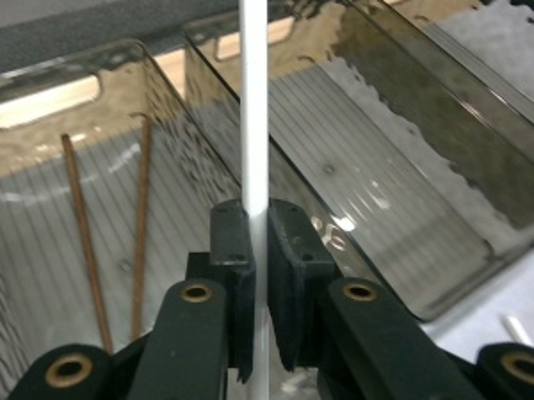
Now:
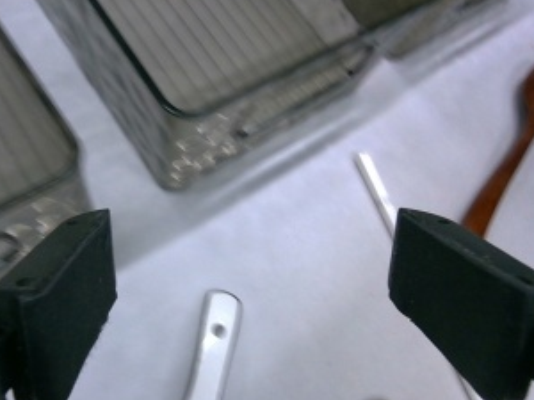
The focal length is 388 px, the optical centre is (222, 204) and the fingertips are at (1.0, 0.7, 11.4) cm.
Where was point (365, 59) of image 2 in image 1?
[518, 252]
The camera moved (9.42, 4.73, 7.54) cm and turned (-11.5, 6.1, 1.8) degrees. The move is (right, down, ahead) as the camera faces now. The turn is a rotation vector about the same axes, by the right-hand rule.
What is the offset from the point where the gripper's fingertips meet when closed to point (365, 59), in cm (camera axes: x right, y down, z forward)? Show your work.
Match in image 1: (518, 252)
Lens distortion: small
Corrected for the turn = (518, 252) rotated by (11.5, -6.1, -1.8) degrees = (457, 165)
Shift in y = 165 − 59 = 106 px
Pixels from centre = 165 − 204 = -39 px
Depth = (focal length × move down − pixels from centre × move ahead) ÷ shift = (388 × 4.73 − (-39) × 7.54) ÷ 106 = (1835.24 − (-294.06)) ÷ 106 = 2129.3 ÷ 106 = 20.1 cm
Right of the camera = (x − centre x) × depth ÷ focal length = (365 − 222) × 20.1 ÷ 388 = 7.4 cm
Down from the camera = (y − centre y) × depth ÷ focal length = (59 − 204) × 20.1 ÷ 388 = -7.5 cm
From the fingertips = (right, down, depth) − fingertips = (7.4, -7.5, 20.1) − (1.0, 0.7, 11.4) = (6.4, -8.2, 8.7) cm
If I closed now, would that point be between the fingertips? no
